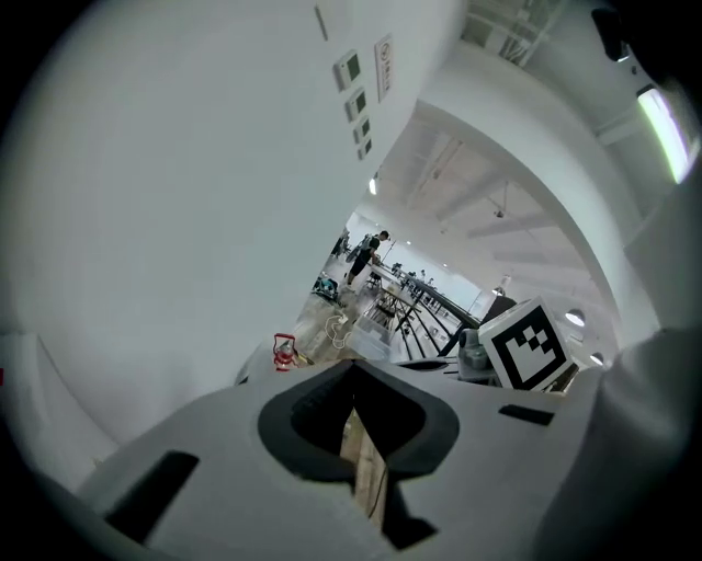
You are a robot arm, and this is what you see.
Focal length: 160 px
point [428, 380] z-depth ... 0.07 m
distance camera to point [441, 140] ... 2.08 m
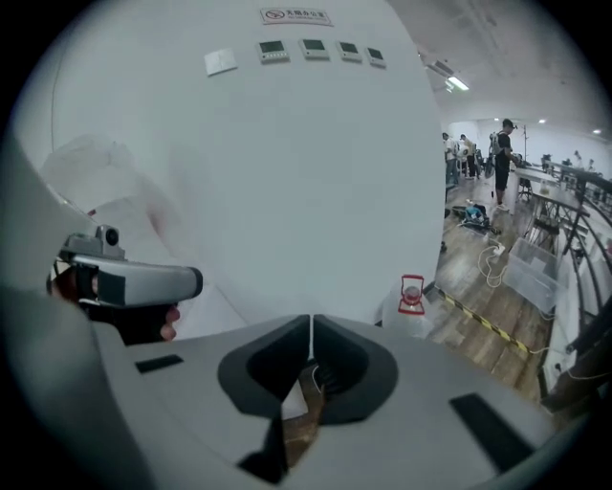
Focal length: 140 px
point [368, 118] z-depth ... 0.37 m
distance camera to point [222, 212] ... 0.35 m
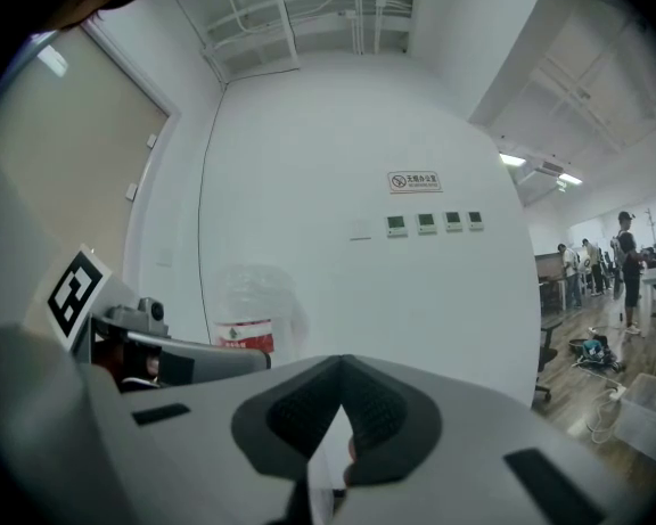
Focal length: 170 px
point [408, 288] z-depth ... 0.62 m
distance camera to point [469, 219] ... 0.62 m
